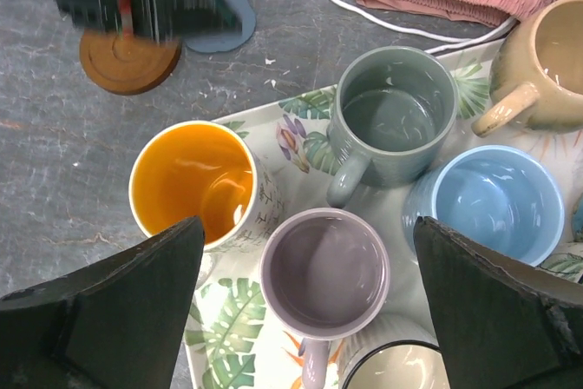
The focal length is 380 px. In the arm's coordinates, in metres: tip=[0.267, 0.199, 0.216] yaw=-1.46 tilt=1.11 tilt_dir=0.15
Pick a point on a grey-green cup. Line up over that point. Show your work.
Grey-green cup: at (393, 110)
Where the gripper would land: (324, 248)
Error right in the picture ~ 0.068 m
Error up in the picture ~ 0.131 m
Picture right, in the arm's axes = (cos(yaw), sin(yaw)) = (cos(-1.46), sin(-1.46)) = (0.111, -0.994)
Picture up, in the arm's axes = (-sin(yaw), cos(yaw)) = (0.994, 0.111)
Move = error right * picture right + error up * picture up = 0.068 * (0.111, -0.994) + 0.131 * (0.994, 0.111) = (0.138, -0.053) m
Target = tip + move = (0.267, 0.199) + (0.138, -0.053) = (0.405, 0.146) m
Distance to move = sqrt(0.138**2 + (-0.053)**2) = 0.148 m
Lined up before moving (within 0.02 m)? 0.148 >= 0.02, so no
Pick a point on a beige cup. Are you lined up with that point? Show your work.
Beige cup: at (569, 62)
Where the gripper would land: (324, 248)
Error right in the picture ~ 0.226 m
Error up in the picture ~ 0.166 m
Picture right, in the arm's axes = (cos(yaw), sin(yaw)) = (cos(-1.46), sin(-1.46)) = (0.111, -0.994)
Picture up, in the arm's axes = (-sin(yaw), cos(yaw)) = (0.994, 0.111)
Move = error right * picture right + error up * picture up = 0.226 * (0.111, -0.994) + 0.166 * (0.994, 0.111) = (0.190, -0.206) m
Target = tip + move = (0.267, 0.199) + (0.190, -0.206) = (0.457, -0.007) m
Distance to move = sqrt(0.190**2 + (-0.206)**2) = 0.280 m
Lined up (within 0.02 m)? 0.280 >= 0.02, so no
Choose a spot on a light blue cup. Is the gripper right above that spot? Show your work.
Light blue cup: at (490, 193)
Where the gripper would land: (324, 248)
Error right in the picture ~ 0.150 m
Error up in the picture ~ 0.049 m
Picture right, in the arm's axes = (cos(yaw), sin(yaw)) = (cos(-1.46), sin(-1.46)) = (0.111, -0.994)
Picture up, in the arm's axes = (-sin(yaw), cos(yaw)) = (0.994, 0.111)
Move = error right * picture right + error up * picture up = 0.150 * (0.111, -0.994) + 0.049 * (0.994, 0.111) = (0.065, -0.144) m
Target = tip + move = (0.267, 0.199) + (0.065, -0.144) = (0.332, 0.055) m
Distance to move = sqrt(0.065**2 + (-0.144)**2) = 0.158 m
Lined up (within 0.02 m)? 0.158 >= 0.02, so no
